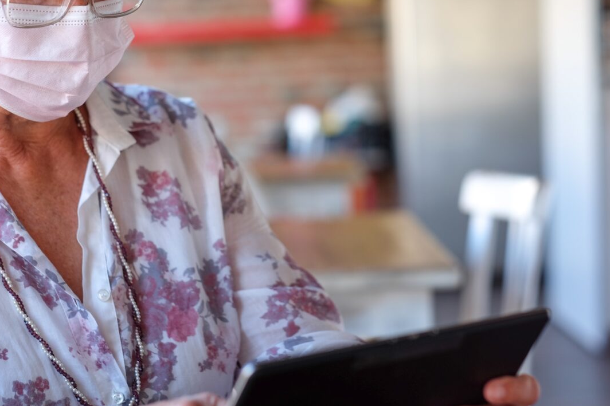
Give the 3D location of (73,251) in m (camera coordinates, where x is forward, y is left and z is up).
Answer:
(1.01, 0.28, -0.06)

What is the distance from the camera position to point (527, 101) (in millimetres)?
4377

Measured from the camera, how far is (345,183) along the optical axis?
12.1ft

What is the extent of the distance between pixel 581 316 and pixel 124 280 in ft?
9.42

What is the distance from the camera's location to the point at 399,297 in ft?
6.62

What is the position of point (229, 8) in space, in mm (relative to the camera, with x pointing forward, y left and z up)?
(5235, 467, 1208)

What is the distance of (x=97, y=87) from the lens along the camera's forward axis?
1142 mm

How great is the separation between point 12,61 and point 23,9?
6 cm

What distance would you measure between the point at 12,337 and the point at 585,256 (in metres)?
2.89

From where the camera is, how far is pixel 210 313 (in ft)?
3.46

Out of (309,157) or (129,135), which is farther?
(309,157)

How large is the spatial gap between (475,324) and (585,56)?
2.74 metres

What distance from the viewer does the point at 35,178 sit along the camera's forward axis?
1038mm

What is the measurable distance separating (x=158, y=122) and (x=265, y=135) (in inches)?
166

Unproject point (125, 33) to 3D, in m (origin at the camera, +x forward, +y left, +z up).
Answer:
(1.06, 0.22, 0.21)

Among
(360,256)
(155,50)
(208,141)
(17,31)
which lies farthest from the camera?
(155,50)

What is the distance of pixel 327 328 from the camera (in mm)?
1104

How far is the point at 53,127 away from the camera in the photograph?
1.06 meters

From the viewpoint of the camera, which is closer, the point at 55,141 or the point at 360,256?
the point at 55,141

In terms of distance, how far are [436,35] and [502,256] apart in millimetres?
1207

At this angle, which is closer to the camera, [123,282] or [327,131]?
[123,282]

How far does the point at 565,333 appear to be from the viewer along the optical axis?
3.63 metres

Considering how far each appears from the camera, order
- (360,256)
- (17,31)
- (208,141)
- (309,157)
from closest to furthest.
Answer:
(17,31)
(208,141)
(360,256)
(309,157)
